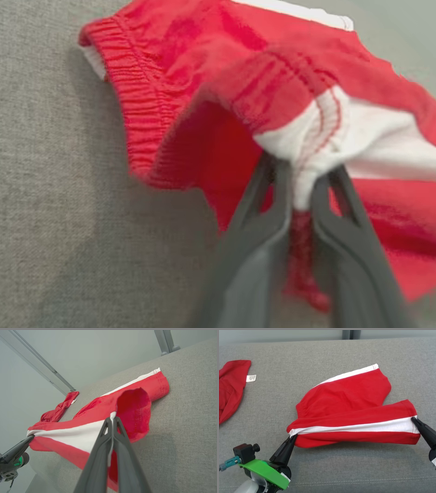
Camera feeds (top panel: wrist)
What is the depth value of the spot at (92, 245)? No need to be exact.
176 millimetres
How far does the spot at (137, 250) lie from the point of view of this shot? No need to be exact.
185 millimetres
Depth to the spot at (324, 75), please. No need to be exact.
92 millimetres
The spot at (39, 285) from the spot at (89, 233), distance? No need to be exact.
25 millimetres
